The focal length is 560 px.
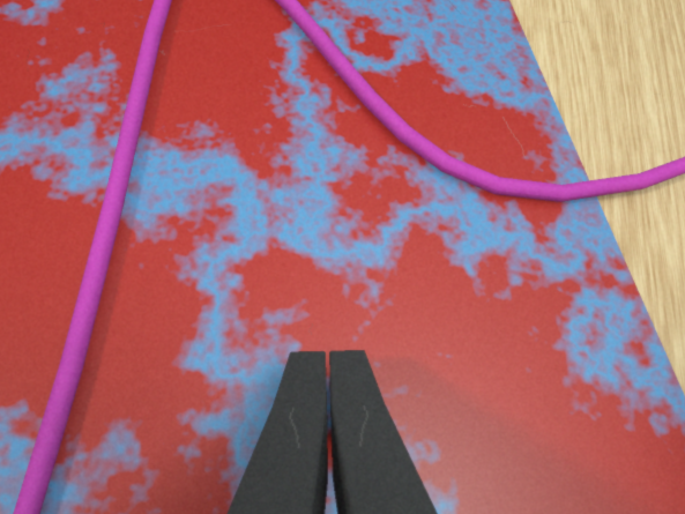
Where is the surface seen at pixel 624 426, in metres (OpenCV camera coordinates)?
(0.071, 0.043, 0.142)

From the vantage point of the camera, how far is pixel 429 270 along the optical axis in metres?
0.154

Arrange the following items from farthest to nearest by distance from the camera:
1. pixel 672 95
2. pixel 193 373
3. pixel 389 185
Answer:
pixel 672 95 → pixel 389 185 → pixel 193 373

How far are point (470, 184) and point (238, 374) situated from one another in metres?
0.088

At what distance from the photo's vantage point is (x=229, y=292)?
144 millimetres

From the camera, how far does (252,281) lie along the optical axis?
14.6cm

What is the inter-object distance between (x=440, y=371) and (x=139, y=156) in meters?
0.102

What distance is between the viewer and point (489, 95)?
18.4 centimetres

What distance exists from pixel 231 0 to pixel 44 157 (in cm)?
8.1

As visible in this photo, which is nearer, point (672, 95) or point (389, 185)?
point (389, 185)

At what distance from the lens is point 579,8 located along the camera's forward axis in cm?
20.9

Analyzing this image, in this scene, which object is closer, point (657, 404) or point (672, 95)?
point (657, 404)

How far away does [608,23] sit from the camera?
0.680ft

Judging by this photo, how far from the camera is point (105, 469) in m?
0.123

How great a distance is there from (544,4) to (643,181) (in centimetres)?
8.1

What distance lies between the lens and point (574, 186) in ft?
0.544

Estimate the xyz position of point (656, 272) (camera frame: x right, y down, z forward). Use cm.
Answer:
(9.2, 0.4, 16.4)

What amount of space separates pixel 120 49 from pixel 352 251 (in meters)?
0.098

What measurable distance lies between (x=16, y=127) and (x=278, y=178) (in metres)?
0.075

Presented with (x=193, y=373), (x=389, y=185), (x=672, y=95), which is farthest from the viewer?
(x=672, y=95)

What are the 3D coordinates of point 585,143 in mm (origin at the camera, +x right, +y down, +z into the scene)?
(78, -36, 182)

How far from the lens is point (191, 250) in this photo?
0.148m
